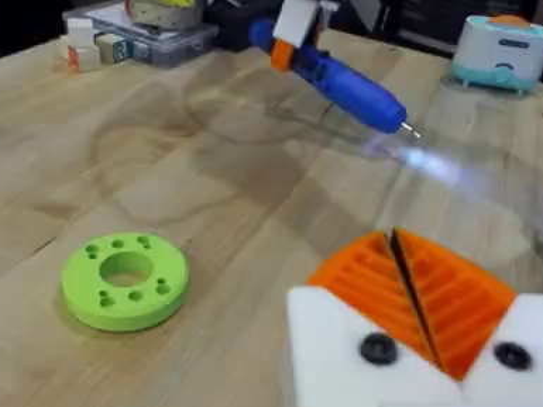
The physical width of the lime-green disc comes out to 8.5 centimetres.
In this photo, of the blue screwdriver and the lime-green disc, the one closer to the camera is the lime-green disc.
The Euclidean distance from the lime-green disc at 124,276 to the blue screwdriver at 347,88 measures 30.9 centimetres.
